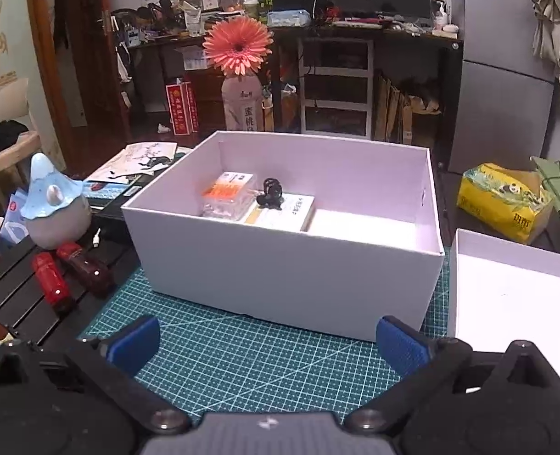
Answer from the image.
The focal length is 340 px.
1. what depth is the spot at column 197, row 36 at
183.1 centimetres
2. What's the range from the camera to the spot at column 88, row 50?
230.5 centimetres
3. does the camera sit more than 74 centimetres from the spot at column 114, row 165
No
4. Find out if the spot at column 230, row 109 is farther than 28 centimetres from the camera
Yes
